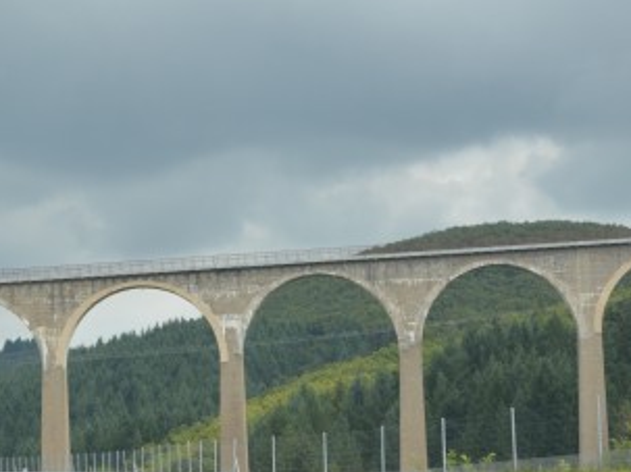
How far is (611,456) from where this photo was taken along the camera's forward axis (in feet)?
210

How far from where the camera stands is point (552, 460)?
66084mm

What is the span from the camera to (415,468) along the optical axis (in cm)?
7839

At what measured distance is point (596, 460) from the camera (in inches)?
2540
